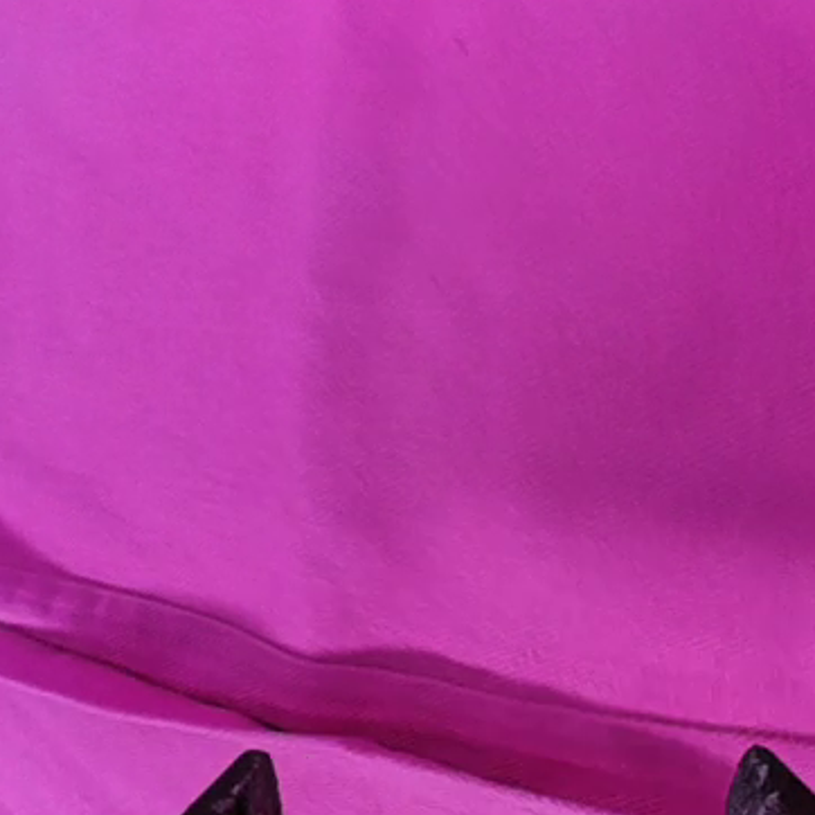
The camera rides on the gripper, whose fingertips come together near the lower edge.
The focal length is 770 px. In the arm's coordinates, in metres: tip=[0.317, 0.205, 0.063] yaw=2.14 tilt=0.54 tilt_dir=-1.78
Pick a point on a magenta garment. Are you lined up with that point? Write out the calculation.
Magenta garment: pixel (500, 343)
Where the gripper would land: (604, 661)
Error right in the picture ≈ -0.019 m
Error up in the picture ≈ 0.059 m
Picture right, in the arm's axes = (cos(yaw), sin(yaw)) = (cos(2.14), sin(2.14)) = (-0.539, 0.842)
Picture up, in the arm's axes = (-sin(yaw), cos(yaw)) = (-0.842, -0.539)
Move = error right · picture right + error up · picture up = -0.019 · (-0.539, 0.842) + 0.059 · (-0.842, -0.539) = (-0.039, -0.048) m
Goal = tip + move = (0.317, 0.205) + (-0.039, -0.048) = (0.278, 0.157) m
Distance to move = √((-0.039)² + (-0.048)²) = 0.062 m
Lined up (within 0.02 m)? 0.062 ≥ 0.02, so no
